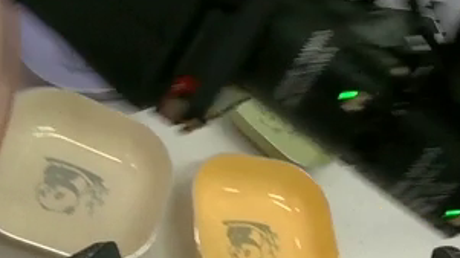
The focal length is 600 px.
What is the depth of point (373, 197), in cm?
68.0
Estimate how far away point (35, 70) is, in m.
0.523
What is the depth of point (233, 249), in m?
0.547
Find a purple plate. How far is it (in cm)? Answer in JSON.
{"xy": [49, 55], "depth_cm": 54.4}
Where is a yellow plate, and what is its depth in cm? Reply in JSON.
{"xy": [263, 222], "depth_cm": 58.0}
